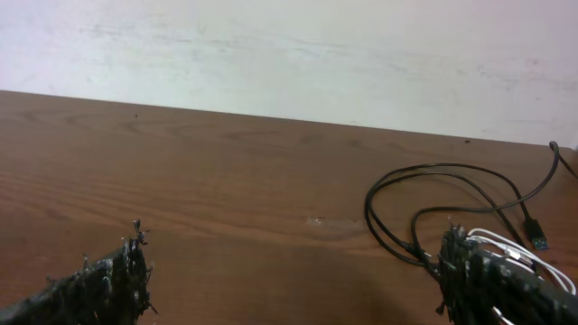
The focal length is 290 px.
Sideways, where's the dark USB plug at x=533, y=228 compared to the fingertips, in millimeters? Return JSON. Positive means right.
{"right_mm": 304}
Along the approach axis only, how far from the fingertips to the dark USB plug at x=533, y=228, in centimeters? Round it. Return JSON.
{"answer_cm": 22}
